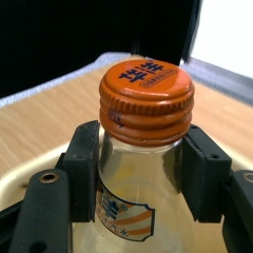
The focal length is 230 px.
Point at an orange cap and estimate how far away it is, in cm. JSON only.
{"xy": [147, 100], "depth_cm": 6.6}
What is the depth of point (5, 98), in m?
1.208
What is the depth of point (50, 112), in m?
0.433
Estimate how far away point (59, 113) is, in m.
0.431
